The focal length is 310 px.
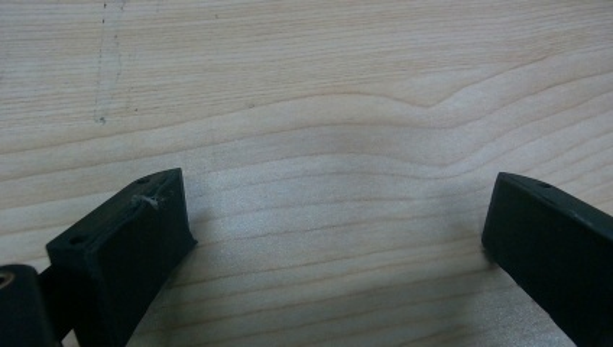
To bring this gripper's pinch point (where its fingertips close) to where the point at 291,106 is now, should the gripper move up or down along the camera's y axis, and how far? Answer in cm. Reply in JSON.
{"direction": "up", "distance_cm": 3.3}

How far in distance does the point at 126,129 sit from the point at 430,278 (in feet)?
0.381

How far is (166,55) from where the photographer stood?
131 mm

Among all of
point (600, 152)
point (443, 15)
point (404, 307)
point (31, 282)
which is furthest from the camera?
point (443, 15)

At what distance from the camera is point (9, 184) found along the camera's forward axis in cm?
10.6

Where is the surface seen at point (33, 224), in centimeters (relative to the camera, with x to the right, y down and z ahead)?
(-8.8, 1.6, 10.1)

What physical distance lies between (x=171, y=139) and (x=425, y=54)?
10.7 cm

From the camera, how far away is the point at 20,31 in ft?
0.452

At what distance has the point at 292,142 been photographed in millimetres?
113

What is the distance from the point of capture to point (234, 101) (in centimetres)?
12.1

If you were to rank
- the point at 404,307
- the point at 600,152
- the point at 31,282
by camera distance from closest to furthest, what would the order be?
the point at 31,282 < the point at 404,307 < the point at 600,152

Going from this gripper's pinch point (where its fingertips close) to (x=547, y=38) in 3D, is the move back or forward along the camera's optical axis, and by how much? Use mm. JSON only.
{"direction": "forward", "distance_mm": 21}

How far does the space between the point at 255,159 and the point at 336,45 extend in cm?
6.2

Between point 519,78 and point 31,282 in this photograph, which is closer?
point 31,282

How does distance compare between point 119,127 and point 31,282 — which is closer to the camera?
point 31,282

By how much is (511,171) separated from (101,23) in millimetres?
178

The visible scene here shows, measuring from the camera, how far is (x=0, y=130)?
4.56 inches

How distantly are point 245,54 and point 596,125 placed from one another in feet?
0.452

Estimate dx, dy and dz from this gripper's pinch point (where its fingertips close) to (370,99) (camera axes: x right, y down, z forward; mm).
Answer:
(15, -36, 8)

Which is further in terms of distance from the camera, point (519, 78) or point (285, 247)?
point (519, 78)

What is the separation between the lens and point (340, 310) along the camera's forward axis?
90 millimetres

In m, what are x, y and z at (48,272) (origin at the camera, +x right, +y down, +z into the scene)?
(-0.048, 0.018, 0.058)

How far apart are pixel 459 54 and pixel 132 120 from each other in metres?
0.134

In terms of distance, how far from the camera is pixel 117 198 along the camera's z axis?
7.2cm

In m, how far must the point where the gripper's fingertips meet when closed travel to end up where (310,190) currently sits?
0.012

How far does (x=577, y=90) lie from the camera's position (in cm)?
12.2

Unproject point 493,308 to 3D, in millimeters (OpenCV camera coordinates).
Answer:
(54, 39, 90)
